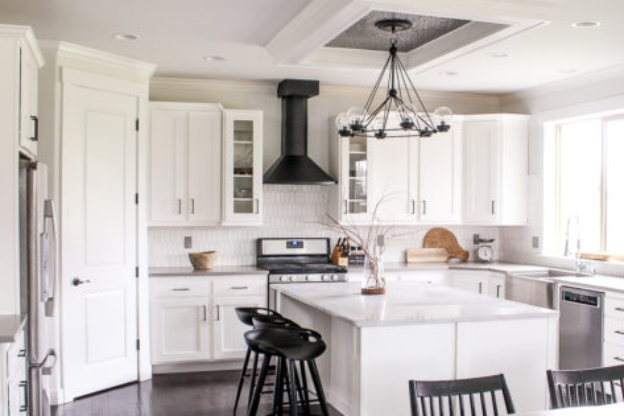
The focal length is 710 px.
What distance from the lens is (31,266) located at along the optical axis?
378 cm

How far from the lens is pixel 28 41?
3.88m

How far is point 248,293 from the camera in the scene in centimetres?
641

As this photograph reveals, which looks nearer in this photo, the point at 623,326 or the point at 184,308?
the point at 623,326

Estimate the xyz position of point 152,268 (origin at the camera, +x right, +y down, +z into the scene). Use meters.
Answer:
(-1.48, 0.57, 6.69)

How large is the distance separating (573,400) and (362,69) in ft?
11.3

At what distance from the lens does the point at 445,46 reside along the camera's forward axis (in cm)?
490

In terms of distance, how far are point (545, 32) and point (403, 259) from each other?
3.28 meters

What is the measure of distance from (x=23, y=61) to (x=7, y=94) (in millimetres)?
261

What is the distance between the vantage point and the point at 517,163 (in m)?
7.16

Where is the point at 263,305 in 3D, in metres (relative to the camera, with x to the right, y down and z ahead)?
(-0.44, 0.89, 6.47)

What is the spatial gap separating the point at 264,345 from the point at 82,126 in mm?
2555

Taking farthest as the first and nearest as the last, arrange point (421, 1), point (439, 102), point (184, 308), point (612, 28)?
point (439, 102)
point (184, 308)
point (612, 28)
point (421, 1)

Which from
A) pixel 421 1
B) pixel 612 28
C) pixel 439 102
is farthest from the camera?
pixel 439 102

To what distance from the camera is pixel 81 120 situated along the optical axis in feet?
18.1

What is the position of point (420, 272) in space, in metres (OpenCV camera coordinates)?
(1.07, 0.64, 6.91)

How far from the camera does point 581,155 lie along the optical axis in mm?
6708

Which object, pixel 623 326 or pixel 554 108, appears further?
pixel 554 108

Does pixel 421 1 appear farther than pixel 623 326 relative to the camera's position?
No

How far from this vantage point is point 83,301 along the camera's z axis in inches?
217

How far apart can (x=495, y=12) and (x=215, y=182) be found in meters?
3.43

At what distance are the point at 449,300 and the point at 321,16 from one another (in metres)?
1.89

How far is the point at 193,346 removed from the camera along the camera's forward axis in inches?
248
